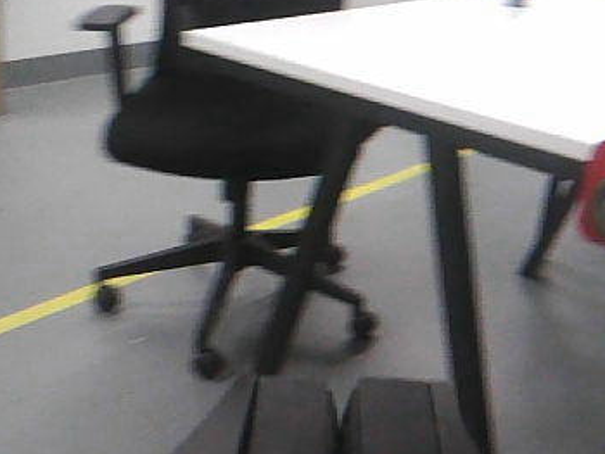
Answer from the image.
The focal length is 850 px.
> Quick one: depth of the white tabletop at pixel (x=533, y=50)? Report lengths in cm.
Around 123.3 cm.
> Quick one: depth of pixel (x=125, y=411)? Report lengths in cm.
Around 161.1 cm.
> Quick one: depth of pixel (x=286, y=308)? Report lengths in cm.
Around 135.5 cm.
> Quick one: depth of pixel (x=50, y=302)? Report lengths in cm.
Around 198.6 cm.
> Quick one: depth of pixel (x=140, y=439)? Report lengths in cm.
Around 153.5 cm.
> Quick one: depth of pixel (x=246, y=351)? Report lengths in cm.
Around 181.2 cm.
